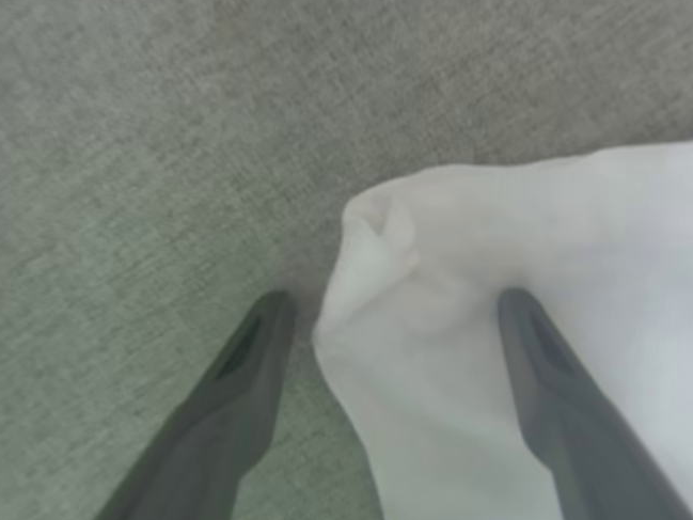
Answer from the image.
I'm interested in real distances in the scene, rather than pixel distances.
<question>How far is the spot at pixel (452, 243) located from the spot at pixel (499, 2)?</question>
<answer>Estimated: 4.6 cm.</answer>
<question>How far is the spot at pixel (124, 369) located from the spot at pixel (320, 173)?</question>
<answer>Estimated: 5.8 cm.</answer>
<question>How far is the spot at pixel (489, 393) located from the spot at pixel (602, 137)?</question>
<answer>Estimated: 5.5 cm.</answer>
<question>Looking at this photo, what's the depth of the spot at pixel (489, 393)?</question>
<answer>Looks like 10.3 cm.</answer>
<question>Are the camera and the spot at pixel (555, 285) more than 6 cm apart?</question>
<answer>yes</answer>
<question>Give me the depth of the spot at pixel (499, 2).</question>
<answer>It's about 9.5 cm away.</answer>
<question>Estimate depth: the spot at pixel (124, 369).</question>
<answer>Depth: 11.5 cm.</answer>
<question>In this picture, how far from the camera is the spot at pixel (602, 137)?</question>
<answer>That's 9.5 cm.</answer>
